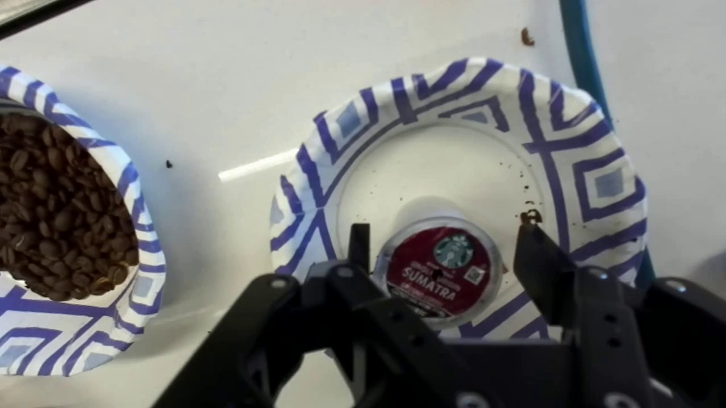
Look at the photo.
[request] How far into the scene is the patterned plate at [447, 155], counting from the camera?
[reply] 190 millimetres
[request] What distance separates the red-lidded coffee pod at [436, 275] from the camera?
[reply] 161 millimetres
[request] Looking at this photo, what's the depth of the desk at [222, 79]?
[reply] 187 millimetres
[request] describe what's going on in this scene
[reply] A black gripper is positioned over a paper bowl or plate with a blue and white pattern, with a Starbucks Sumatra coffee pod between its fingers. A similar paper bowl of coffee beans sits to the left on a white surface. There are a few dark crumbs around and a blue-green cord-like strip on the right.
[request] I need to know: is pixel [5, 338] nearer the camera than pixel [611, 44] is? Yes or no?
[reply] no
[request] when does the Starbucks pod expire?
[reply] Can't tell, no expiry date is readable in the photo.
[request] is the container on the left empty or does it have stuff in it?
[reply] It has a lot of coffee beans in it.
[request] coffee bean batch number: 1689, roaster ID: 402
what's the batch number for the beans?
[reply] The bean batch number is 1689.
